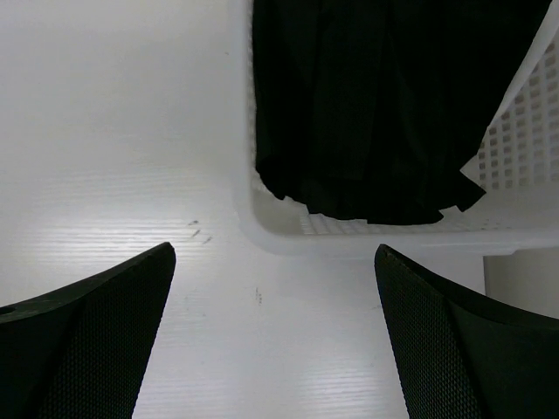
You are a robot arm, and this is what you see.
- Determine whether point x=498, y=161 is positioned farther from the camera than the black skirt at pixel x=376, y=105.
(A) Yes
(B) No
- A
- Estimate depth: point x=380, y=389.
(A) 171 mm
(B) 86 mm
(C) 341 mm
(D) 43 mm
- C
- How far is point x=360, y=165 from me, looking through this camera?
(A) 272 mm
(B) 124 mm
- A
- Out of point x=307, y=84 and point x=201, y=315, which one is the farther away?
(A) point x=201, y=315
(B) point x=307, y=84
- A
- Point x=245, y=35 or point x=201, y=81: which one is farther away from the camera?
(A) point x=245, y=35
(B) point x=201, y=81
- B
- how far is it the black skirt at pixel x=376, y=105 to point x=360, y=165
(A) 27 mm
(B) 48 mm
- B
